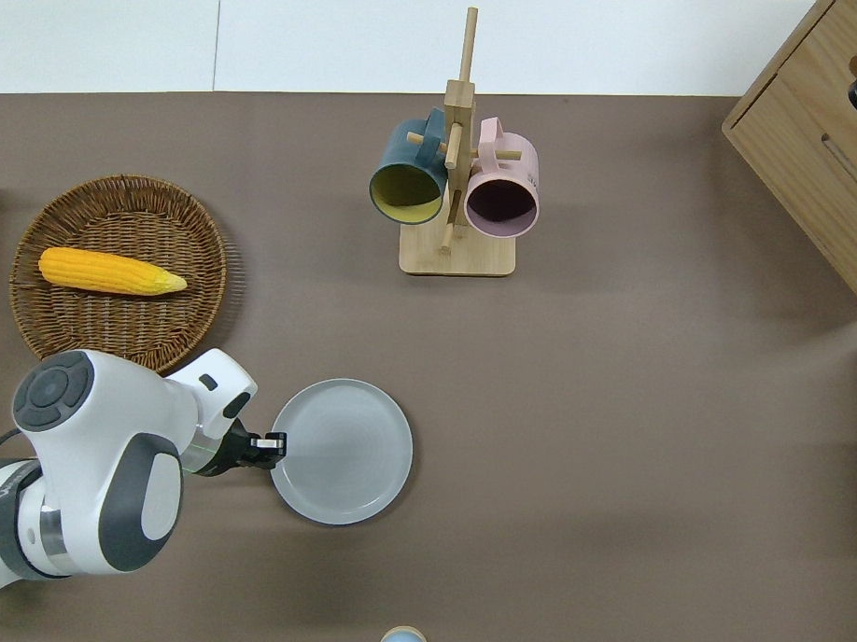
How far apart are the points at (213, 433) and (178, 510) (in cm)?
9.4
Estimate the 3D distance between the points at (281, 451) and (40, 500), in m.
0.260
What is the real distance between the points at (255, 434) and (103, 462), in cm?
22.5
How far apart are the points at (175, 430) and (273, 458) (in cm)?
18.6
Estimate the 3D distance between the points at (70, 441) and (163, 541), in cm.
11.3
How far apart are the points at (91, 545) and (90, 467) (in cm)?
5.8
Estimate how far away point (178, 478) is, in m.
0.552
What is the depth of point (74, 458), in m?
0.489
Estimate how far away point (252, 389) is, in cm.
65.1
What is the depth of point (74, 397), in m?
0.488
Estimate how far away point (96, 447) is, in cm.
49.8
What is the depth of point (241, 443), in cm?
69.5
